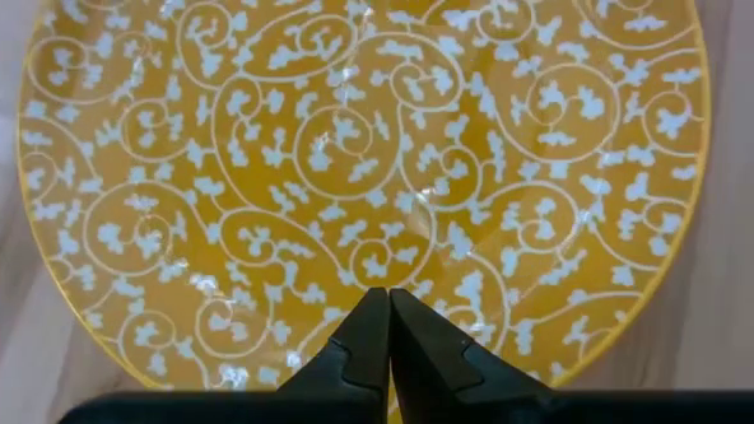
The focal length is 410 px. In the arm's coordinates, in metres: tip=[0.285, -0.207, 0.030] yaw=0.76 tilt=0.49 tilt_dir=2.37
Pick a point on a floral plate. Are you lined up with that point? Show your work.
Floral plate: pixel (292, 152)
Going straight down, the gripper lands at: (385, 302)
Gap right in the picture ≈ -0.031 m
Gap up in the picture ≈ 0.052 m
Picture right, in the arm's axes = (cos(yaw), sin(yaw)) = (cos(0.76), sin(0.76)) = (0.725, 0.689)
Picture up, in the arm's axes = (-sin(yaw), cos(yaw)) = (-0.689, 0.725)
Move = gap right × picture right + gap up × picture up = -0.031 × (0.725, 0.689) + 0.052 × (-0.689, 0.725) = (-0.058, 0.016) m
New position = tip + move = (0.285, -0.207) + (-0.058, 0.016) = (0.227, -0.191) m
Length of the move = √((-0.058)² + 0.016²) = 0.060 m
Lined up (within 0.02 m)? 0.060 ≥ 0.02, so no
